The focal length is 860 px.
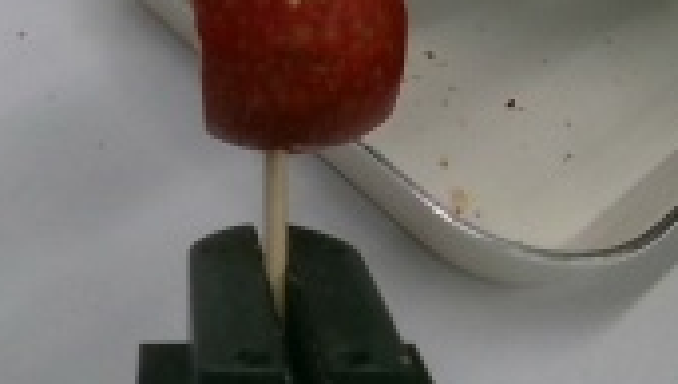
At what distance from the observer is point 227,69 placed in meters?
0.09

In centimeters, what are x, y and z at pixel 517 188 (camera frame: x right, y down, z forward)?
(3.7, 0.0, 19.4)

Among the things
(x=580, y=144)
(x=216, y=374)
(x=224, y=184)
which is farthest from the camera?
(x=580, y=144)

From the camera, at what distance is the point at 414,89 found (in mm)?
207

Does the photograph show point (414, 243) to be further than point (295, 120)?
Yes

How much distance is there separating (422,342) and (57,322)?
0.225 ft

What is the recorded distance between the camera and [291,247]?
3.90 inches

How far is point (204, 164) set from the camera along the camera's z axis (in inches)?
7.23

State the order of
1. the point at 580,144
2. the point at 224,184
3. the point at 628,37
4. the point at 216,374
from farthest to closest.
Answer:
the point at 628,37, the point at 580,144, the point at 224,184, the point at 216,374

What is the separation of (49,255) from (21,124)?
0.04 metres

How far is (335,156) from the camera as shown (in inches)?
7.17

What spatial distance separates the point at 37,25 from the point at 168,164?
0.174ft

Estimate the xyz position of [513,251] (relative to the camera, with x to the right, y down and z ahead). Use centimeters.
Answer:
(3.0, 1.1, 16.0)

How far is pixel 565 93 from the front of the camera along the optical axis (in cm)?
21.7

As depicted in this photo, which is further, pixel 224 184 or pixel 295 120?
pixel 224 184

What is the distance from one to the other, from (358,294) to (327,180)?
0.10 m

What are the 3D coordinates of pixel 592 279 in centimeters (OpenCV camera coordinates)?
(5.0, 1.8, 18.6)

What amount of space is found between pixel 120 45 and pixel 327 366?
0.14 meters

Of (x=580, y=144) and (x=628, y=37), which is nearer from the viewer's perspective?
(x=580, y=144)

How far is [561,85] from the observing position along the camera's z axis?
219mm

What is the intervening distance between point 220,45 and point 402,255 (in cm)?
10.0

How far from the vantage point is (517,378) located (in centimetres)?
16.6

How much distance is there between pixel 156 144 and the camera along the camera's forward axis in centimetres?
18.4
